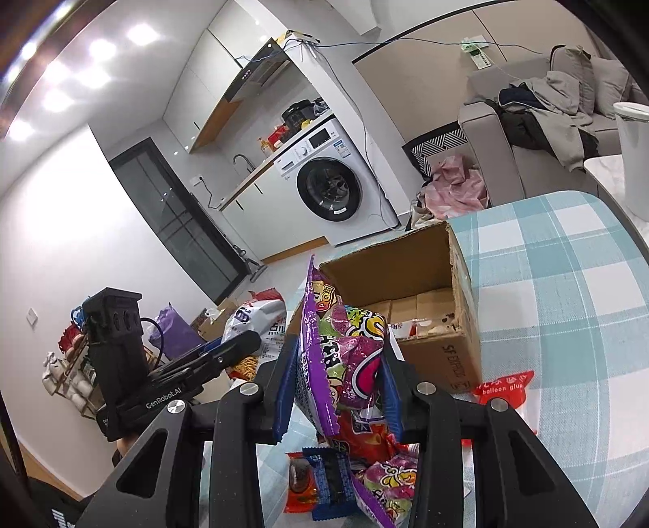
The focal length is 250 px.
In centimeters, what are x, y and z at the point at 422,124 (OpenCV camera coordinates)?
(70.4, -128.1, 166.3)

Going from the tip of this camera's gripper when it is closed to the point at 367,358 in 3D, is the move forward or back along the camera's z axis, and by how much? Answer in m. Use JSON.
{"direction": "back", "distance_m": 0.032}

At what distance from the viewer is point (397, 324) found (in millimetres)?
328

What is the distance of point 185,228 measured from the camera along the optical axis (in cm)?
243.7

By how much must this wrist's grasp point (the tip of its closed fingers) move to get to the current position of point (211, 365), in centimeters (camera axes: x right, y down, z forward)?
(-10.4, 3.3, 5.1)

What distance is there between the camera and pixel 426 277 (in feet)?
1.055

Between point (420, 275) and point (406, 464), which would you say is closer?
point (406, 464)

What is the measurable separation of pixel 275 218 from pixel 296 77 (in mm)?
1474

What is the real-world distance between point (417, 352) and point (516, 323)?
146 millimetres

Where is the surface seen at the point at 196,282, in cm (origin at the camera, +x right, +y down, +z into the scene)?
(-158.4, 0.7, 250.5)

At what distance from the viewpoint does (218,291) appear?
8.877ft

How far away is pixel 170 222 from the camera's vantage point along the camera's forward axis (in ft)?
7.508

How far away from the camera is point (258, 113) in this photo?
218.4cm

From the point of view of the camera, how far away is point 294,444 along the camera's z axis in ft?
0.886

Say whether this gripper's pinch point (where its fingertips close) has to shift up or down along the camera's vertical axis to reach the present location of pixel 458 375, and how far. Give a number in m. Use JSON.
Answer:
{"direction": "down", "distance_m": 0.044}

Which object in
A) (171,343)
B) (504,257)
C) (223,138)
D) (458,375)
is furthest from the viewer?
(223,138)

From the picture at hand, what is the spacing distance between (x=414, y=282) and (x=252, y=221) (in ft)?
8.614

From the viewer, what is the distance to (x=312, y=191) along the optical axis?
183.3 centimetres

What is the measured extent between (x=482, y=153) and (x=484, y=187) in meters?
0.374

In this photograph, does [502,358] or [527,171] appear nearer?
[502,358]

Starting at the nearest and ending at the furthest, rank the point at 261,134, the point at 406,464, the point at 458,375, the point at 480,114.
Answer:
the point at 406,464, the point at 458,375, the point at 480,114, the point at 261,134

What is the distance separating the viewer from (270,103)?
204.8 centimetres

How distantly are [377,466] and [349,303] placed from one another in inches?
10.57

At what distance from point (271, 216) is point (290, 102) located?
1.211m

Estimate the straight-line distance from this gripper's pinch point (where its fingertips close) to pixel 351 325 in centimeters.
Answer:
2.8

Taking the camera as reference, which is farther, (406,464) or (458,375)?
(458,375)

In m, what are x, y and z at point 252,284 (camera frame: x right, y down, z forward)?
(-1.004, 0.032, 2.879)
